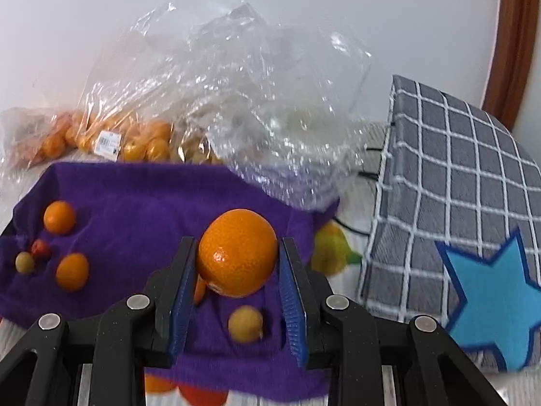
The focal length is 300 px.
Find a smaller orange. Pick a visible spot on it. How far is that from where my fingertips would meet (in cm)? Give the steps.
Where the fingertips would meet: at (240, 252), depth ≈ 12.9 cm
Smaller orange: at (238, 259), depth ≈ 10.4 cm
Forward = object depth - fingertip depth = 10.4 - 12.9 = -2.5 cm
Right of the fingertips ≈ -0.1 cm
Down from the fingertips ≈ -0.4 cm
Distance = √(forward² + right² + down²) = √((-2.5)² + (-0.1)² + (-0.4)²) = 2.5 cm
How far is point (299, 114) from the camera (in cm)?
30.4
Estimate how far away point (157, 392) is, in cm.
17.5
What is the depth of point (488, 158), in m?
0.255
